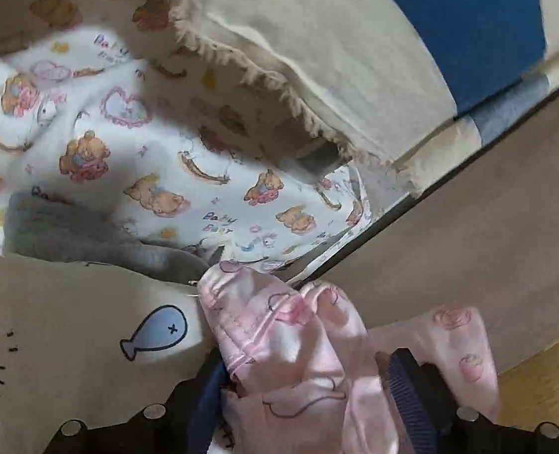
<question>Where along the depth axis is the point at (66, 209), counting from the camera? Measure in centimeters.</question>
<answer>Around 14.7 cm.</answer>
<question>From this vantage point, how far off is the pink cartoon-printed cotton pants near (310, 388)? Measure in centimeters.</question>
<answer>About 9.3 cm from the camera.</answer>
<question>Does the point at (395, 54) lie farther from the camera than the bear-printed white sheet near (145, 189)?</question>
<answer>No.</answer>
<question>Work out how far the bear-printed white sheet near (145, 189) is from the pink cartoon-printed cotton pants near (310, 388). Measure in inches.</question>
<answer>Estimated: 5.6 in.</answer>
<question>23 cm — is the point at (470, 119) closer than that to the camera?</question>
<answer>Yes.</answer>
